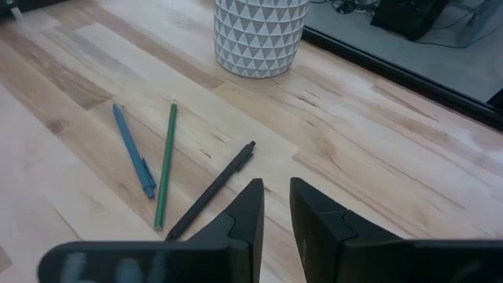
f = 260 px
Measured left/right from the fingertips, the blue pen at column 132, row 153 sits 14.3 centimetres left.
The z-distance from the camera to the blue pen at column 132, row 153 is 27.9 centimetres.
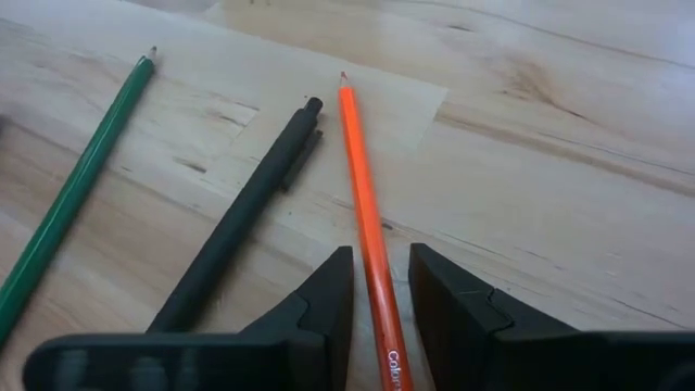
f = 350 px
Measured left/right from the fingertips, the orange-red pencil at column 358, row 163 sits 0.7 centimetres left.
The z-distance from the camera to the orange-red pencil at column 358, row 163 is 13.0 centimetres.
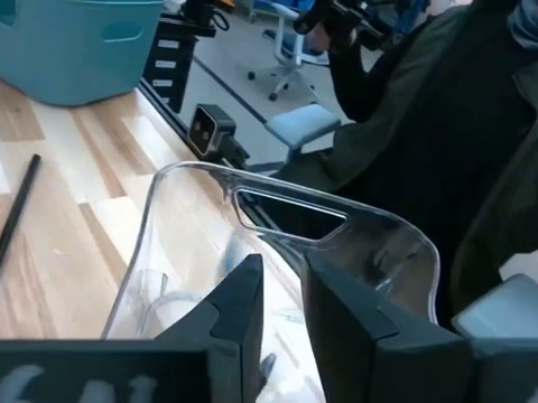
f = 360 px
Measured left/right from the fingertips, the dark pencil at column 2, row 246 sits 18.0 centimetres left.
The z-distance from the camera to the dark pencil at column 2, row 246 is 24.9 centimetres.
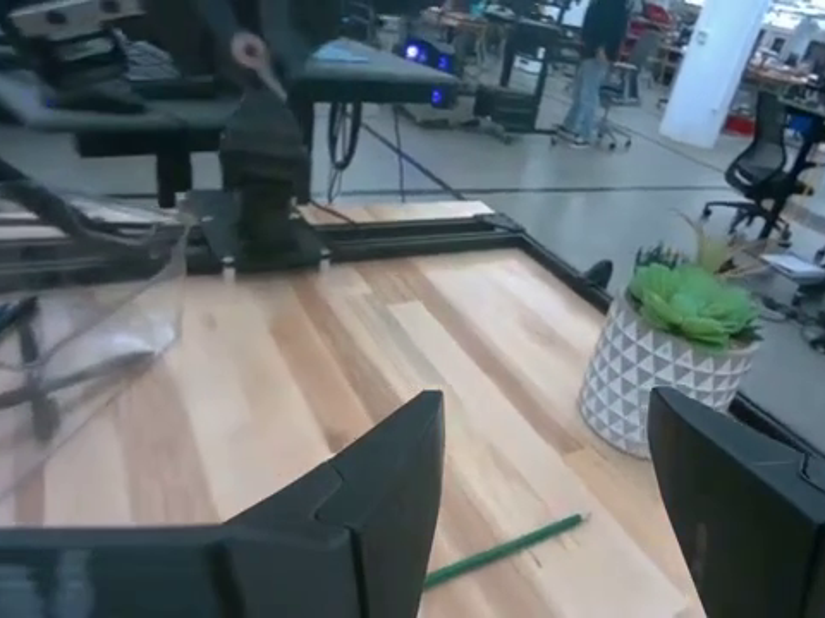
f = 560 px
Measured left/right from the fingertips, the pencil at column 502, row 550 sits 0.6 centimetres left.
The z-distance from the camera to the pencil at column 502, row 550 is 39.3 centimetres.
